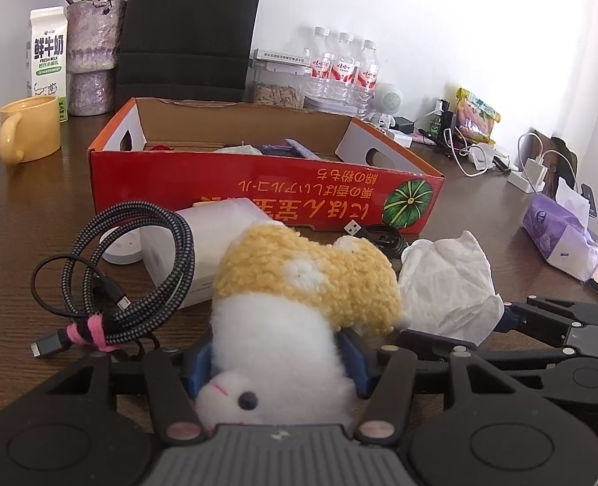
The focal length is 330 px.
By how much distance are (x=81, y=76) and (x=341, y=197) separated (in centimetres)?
56.9

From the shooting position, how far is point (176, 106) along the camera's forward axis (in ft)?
1.311

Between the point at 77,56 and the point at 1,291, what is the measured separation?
0.516m

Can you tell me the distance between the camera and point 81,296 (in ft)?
0.590

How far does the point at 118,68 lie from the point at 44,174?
1.037 ft

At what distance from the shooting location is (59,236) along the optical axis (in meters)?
0.226

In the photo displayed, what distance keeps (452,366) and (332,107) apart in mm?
641

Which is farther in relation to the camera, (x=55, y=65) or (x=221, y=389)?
(x=55, y=65)

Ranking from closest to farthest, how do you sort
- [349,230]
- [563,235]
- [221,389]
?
1. [221,389]
2. [349,230]
3. [563,235]

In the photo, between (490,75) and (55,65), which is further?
(490,75)

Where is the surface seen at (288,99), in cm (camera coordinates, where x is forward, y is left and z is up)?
(62.8, 1.9, 29.1)

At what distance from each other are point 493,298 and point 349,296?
105 mm

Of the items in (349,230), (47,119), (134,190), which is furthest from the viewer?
(47,119)

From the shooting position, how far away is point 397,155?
0.388 meters

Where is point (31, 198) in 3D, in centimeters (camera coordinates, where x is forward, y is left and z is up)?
(26.2, 28.0, 5.0)

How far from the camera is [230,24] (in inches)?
20.19

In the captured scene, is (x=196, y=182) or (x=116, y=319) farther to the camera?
(x=196, y=182)

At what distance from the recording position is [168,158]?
0.727 feet

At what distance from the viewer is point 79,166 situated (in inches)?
13.29

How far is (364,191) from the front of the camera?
294 mm

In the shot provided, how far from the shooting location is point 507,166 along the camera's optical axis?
90.2 cm

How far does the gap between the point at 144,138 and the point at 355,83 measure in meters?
0.518

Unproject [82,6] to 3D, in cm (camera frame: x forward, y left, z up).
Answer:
(38.7, 38.3, 43.6)
